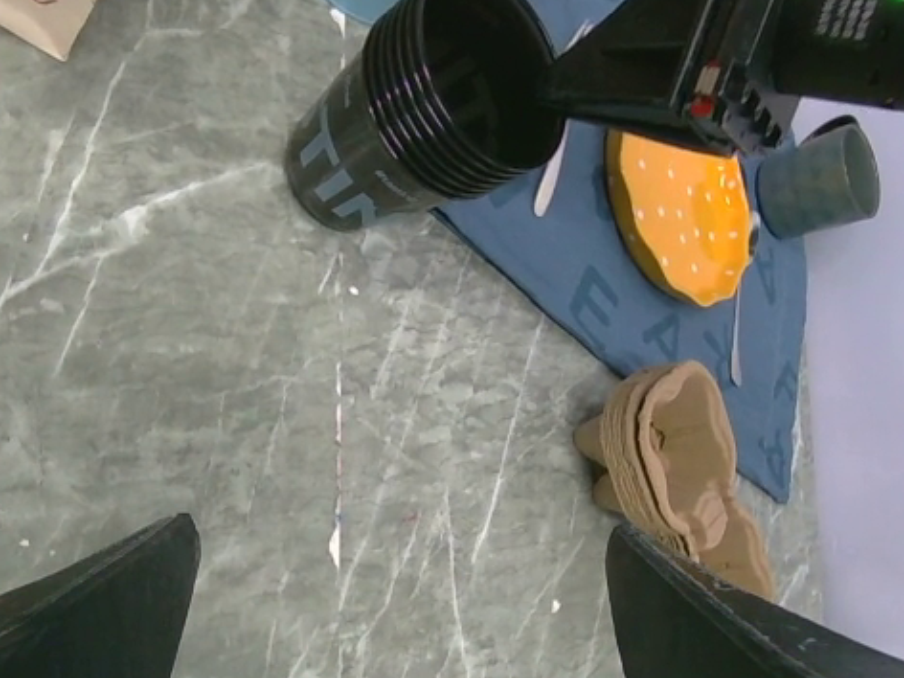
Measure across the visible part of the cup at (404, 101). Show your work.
Real span ≈ 13.1 cm
Edges: (292, 132), (551, 62)
Apparent span = √((551 - 292)² + (132 - 62)²) = 268 px
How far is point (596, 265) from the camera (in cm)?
55.9
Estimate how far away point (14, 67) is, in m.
0.31
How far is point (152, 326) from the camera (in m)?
0.34
